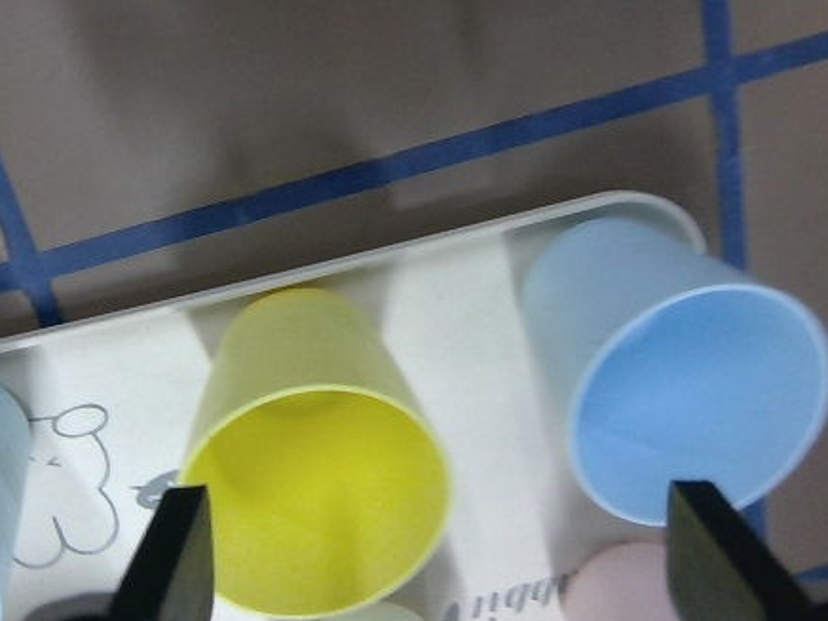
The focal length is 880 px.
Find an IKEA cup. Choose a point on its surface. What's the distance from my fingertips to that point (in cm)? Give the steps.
Where the fingertips would meet: pixel (436, 513), depth ~ 16.0 cm
IKEA cup: pixel (318, 498), depth ~ 27.6 cm
Ahead = object depth - fingertip depth = 27.6 - 16.0 = 11.6 cm
Right of the fingertips ~ -2.8 cm
Down from the fingertips ~ 3.7 cm
Straight-line distance = sqrt(ahead**2 + right**2 + down**2) = sqrt(11.6**2 + (-2.8)**2 + 3.7**2) = 12.5 cm
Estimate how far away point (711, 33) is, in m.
0.297
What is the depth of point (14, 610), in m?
0.331
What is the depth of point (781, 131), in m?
0.313
